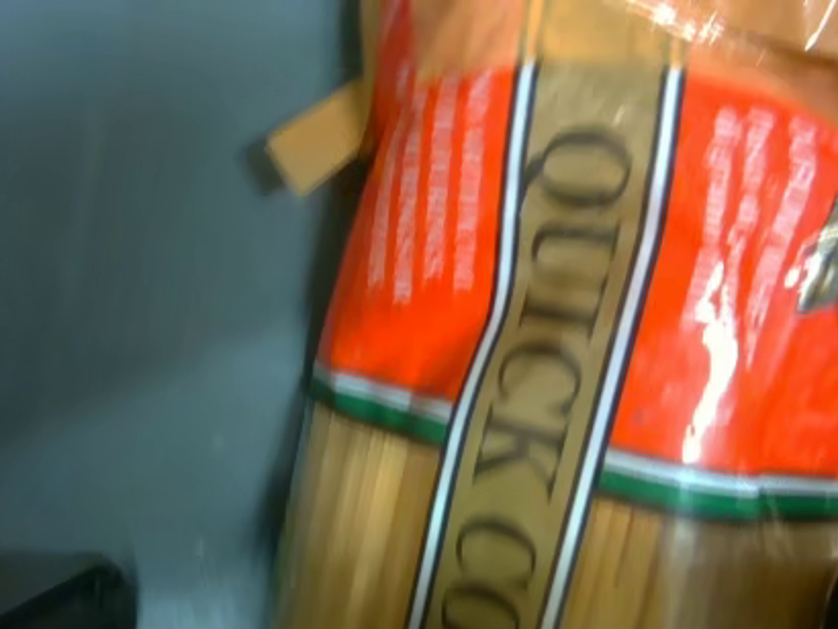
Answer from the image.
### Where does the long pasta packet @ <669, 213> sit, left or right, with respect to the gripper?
Right

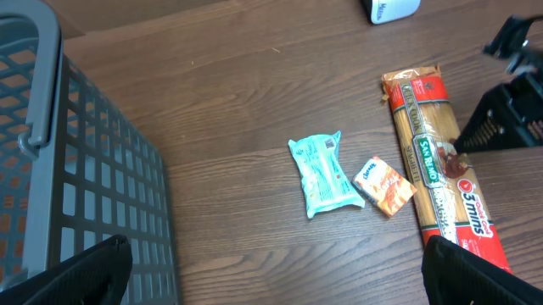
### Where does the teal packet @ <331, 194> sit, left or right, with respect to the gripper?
Right

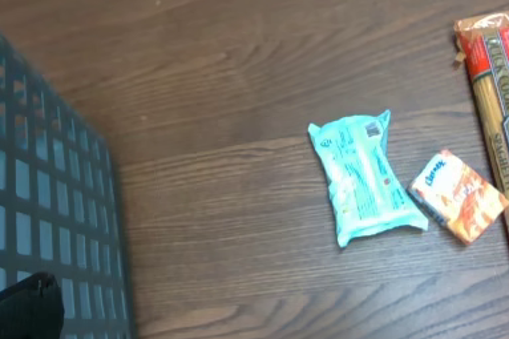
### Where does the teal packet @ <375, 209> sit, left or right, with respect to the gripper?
Right

